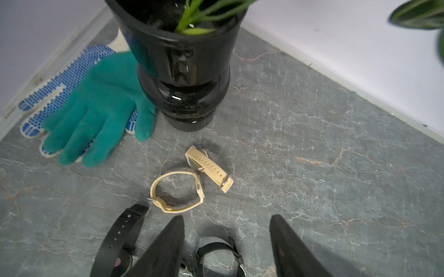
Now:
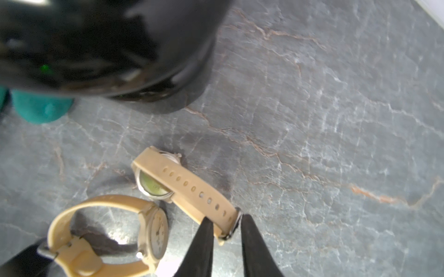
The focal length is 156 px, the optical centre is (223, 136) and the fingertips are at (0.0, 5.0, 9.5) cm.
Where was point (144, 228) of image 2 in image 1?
[197, 178]
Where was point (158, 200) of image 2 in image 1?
[197, 171]
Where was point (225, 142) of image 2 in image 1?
[226, 142]
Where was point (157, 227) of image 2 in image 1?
[200, 182]
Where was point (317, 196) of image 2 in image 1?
[278, 164]
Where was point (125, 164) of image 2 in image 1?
[179, 157]
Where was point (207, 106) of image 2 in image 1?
[215, 125]
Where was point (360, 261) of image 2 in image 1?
[310, 198]
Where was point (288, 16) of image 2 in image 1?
[248, 80]
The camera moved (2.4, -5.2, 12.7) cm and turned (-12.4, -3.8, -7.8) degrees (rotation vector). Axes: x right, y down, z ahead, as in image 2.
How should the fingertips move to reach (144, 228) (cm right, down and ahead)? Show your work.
Same point in image 1: (197, 178)
Lens distortion: small
Corrected for the turn = (197, 178) rotated by (12.4, 3.8, 7.8) degrees = (205, 140)
Disparity in y = 140 - 228 = -88 px
Pixels from centre = 140 - 136 = 4 px
Depth = (focal length * move down - pixels from centre * move ahead) / disparity = (156 * (-5.2) - 4 * 12.7) / (-88) = (-811.2 - 50.8) / (-88) = -862 / (-88) = 9.8 cm
Right of the camera ~ -5.0 cm
Down from the camera ~ 5.4 cm
From the fingertips = (right, down, depth) - fingertips = (-5.0, 5.4, 9.8) - (0.0, 5.0, 9.5) = (-5.0, 0.4, 0.3) cm
Would closing now pinch that exact spot? maybe
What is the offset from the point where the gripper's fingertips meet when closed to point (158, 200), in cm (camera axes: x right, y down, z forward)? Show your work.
Same point in image 1: (197, 171)
Lens distortion: small
Corrected for the turn = (197, 171) rotated by (12.4, 3.8, 7.8) degrees = (206, 134)
Disparity in y = 134 - 200 = -66 px
Pixels from centre = 134 - 136 = -2 px
Depth = (focal length * move down - pixels from centre * move ahead) / disparity = (156 * (-5.2) - (-2) * 12.7) / (-66) = (-811.2 - (-25.4)) / (-66) = -785.8 / (-66) = 11.9 cm
Right of the camera ~ -5.0 cm
Down from the camera ~ 4.6 cm
From the fingertips = (right, down, depth) - fingertips = (-5.0, 4.6, 11.9) - (0.0, 5.0, 9.5) = (-5.0, -0.4, 2.4) cm
Would closing now pinch that exact spot? no
